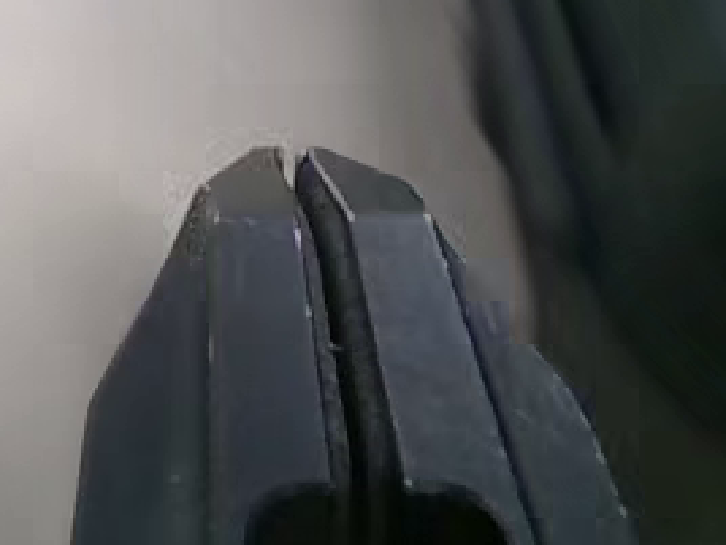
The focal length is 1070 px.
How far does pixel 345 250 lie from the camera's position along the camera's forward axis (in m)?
0.075

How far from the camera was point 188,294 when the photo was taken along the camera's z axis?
0.072 meters

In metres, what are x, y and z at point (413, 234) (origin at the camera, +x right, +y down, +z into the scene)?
(0.003, -0.003, 0.077)

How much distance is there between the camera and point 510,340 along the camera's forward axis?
72 millimetres

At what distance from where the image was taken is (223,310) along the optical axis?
0.223 feet

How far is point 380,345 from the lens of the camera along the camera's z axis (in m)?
0.069

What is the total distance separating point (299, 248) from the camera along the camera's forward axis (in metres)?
0.073

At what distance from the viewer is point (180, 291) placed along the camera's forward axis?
0.237ft

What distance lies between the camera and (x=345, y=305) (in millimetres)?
72

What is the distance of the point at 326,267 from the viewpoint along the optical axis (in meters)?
0.075

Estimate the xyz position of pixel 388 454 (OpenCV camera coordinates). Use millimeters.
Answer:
(1, 10, 64)

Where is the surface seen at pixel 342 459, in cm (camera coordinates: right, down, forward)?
(-0.1, 1.1, 6.5)
